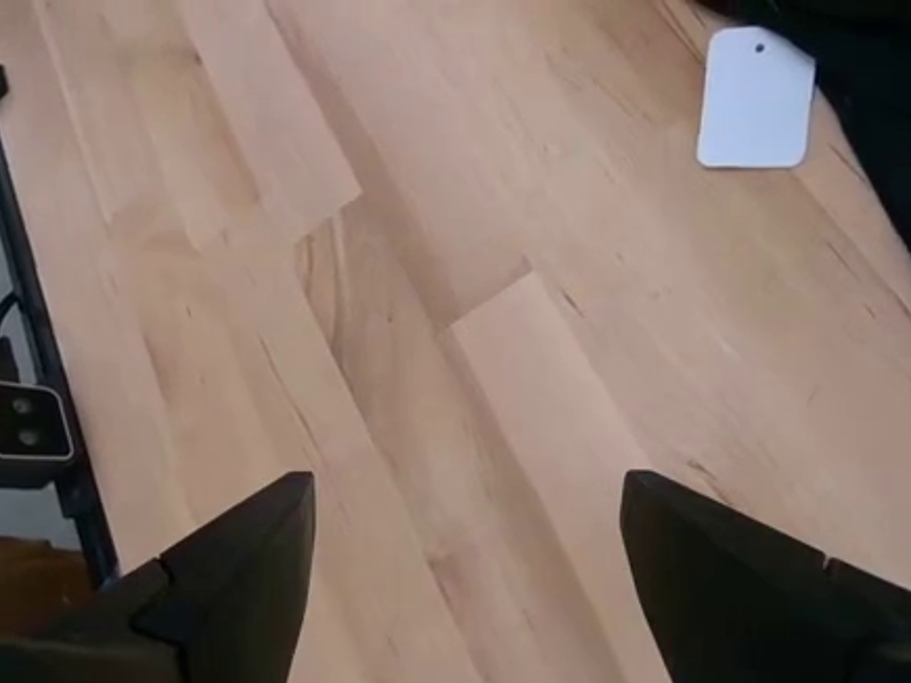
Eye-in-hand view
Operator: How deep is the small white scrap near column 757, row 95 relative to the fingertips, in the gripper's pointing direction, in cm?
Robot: About 16.9 centimeters
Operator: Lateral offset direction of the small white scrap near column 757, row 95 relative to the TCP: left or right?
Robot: Right
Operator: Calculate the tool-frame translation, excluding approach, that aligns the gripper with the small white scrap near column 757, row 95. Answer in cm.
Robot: 11.2 centimeters right, 6.7 centimeters up
